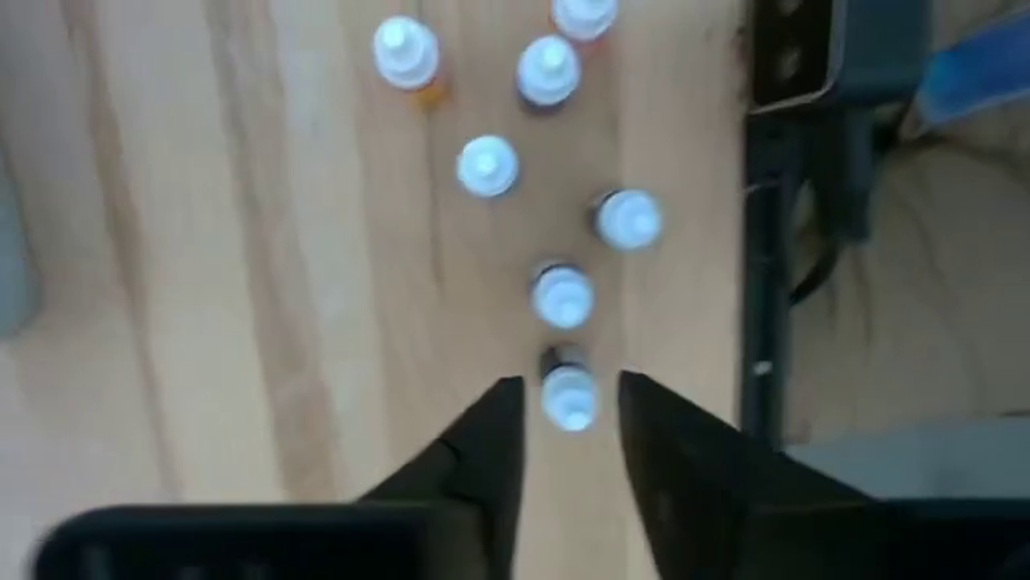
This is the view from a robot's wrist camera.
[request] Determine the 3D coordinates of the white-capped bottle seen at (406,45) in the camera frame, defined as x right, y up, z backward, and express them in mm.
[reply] -30, 67, -140
